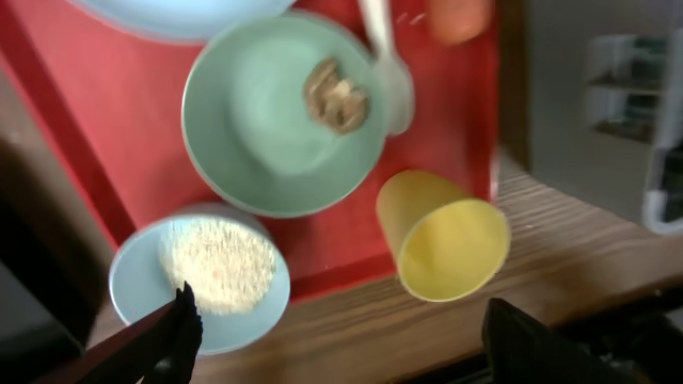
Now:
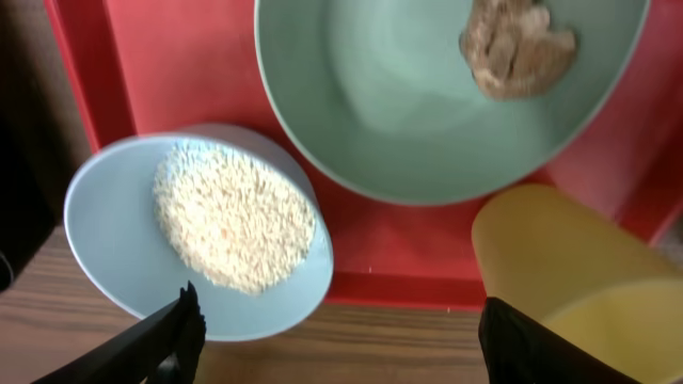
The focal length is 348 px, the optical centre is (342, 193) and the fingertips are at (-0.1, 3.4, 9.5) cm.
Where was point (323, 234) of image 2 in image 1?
[278, 254]
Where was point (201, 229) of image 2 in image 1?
[199, 278]
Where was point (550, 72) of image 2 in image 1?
[359, 113]
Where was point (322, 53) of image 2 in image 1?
[234, 143]
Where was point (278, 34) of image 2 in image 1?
[201, 145]
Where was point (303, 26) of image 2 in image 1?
[215, 133]
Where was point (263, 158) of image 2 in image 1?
[223, 217]
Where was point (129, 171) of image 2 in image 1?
[141, 254]
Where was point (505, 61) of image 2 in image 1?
[334, 115]
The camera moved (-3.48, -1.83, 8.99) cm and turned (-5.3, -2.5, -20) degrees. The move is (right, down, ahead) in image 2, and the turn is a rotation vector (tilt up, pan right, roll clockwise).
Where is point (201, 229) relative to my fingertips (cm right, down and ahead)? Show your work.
Match in image 1: (199, 278)
Lens distortion: small
With the camera's turn undone = (199, 278) rotated by (5.3, 2.5, 20) degrees = (203, 195)
Shift in y = 195 − 229 = -34 px
Pixels from centre = 195 − 193 = 2 px
Depth = (focal length × move down − pixels from centre × move ahead) / shift = (348 × (-1.83) − 2 × 8.99) / (-34) = (-636.84 − 17.98) / (-34) = -654.82 / (-34) = 19.3 cm
Right of the camera = (x − centre x) × depth / focal length = (201 − 342) × 19.3 / 348 = -7.8 cm
Down from the camera = (y − centre y) × depth / focal length = (229 − 193) × 19.3 / 348 = 2.0 cm
Offset = (right, down, depth) − fingertips = (-7.8, 2.0, 19.3) − (-0.1, 3.4, 9.5) = (-7.7, -1.4, 9.8) cm
Between the fingers? no
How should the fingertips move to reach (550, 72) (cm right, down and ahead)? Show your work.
Match in image 1: (359, 113)
Lens distortion: small
With the camera's turn undone = (359, 113) rotated by (5.3, 2.5, 20) degrees = (407, 92)
Shift in x = 407 − 550 = -143 px
Pixels from centre = 407 − 342 = 65 px
Depth = (focal length × move right − pixels from centre × move ahead) / shift = (348 × (-3.48) − 65 × 8.99) / (-143) = (-1211.04 − 584.35) / (-143) = -1795.39 / (-143) = 12.6 cm
Right of the camera = (x − centre x) × depth / focal length = (550 − 342) × 12.6 / 348 = 7.5 cm
Down from the camera = (y − centre y) × depth / focal length = (72 − 193) × 12.6 / 348 = -4.4 cm
Offset = (right, down, depth) − fingertips = (7.5, -4.4, 12.6) − (-0.1, 3.4, 9.5) = (7.6, -7.8, 3.1) cm
Between the fingers? no
